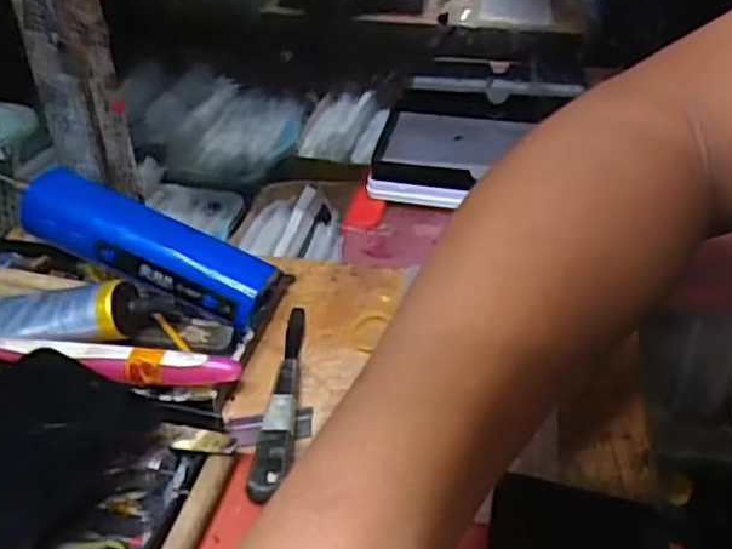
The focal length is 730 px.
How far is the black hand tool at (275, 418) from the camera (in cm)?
35.5
